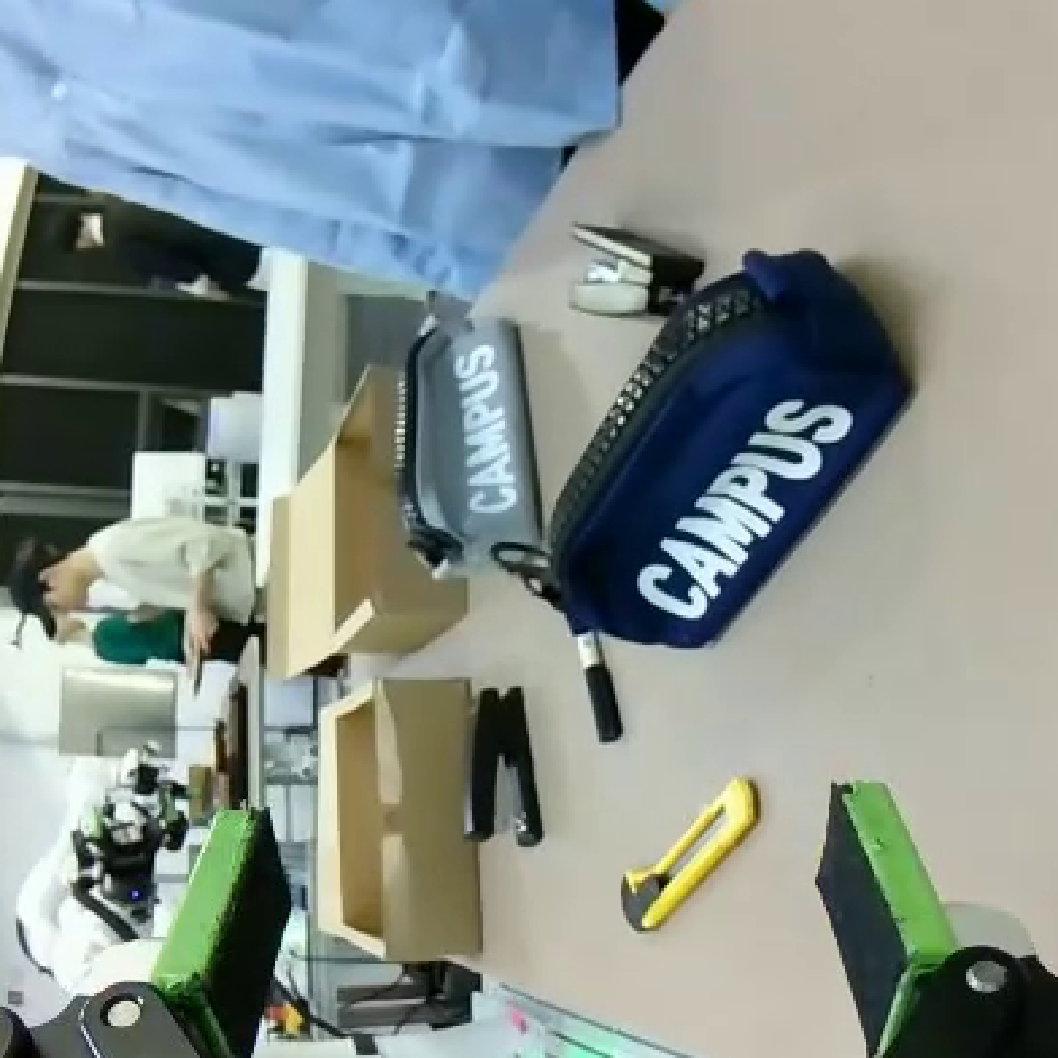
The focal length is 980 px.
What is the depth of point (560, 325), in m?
0.698
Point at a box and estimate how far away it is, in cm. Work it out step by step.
Position in the image: (398, 867)
Opposite edges: (398, 681), (398, 959)
Apparent size = 959 - 681 = 278 px
Actual size: about 23.7 cm
Distance from the camera = focal length * actual size / apparent size = 980 * 23.7 / 278 = 83.5 cm
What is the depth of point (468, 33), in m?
0.606
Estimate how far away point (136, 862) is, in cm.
117.3
